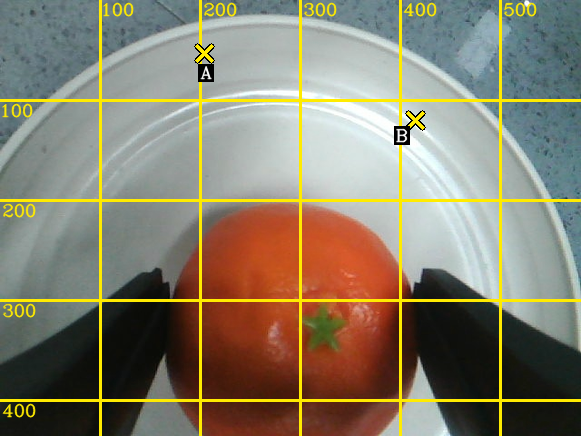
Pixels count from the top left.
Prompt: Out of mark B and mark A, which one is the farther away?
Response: mark B

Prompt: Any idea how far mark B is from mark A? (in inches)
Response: 3.2 inches

